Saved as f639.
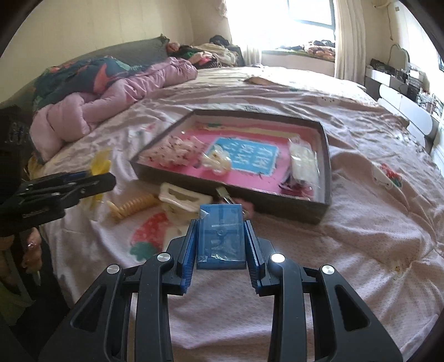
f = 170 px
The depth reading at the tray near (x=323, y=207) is 15.7 centimeters.
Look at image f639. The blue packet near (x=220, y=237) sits 9.7 centimeters from the camera.
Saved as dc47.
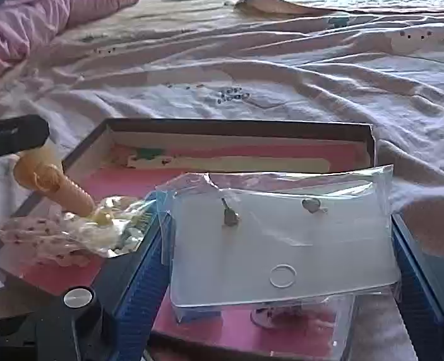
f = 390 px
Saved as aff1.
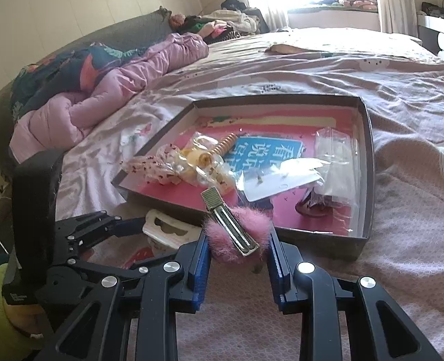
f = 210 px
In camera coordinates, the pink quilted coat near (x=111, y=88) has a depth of 74.1 centimeters.
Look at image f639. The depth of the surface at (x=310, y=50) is 175.0 centimeters.
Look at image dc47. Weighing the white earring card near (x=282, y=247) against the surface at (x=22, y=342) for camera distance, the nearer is the surface at (x=22, y=342).
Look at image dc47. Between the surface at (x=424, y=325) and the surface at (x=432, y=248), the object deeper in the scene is the surface at (x=432, y=248).
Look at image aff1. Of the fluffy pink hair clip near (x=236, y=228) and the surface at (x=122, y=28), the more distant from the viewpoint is the surface at (x=122, y=28).
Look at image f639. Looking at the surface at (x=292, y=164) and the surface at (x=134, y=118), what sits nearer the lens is the surface at (x=292, y=164).
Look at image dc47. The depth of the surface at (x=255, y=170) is 37.2 centimeters.
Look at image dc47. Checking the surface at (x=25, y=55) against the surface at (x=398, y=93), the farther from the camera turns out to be the surface at (x=25, y=55).
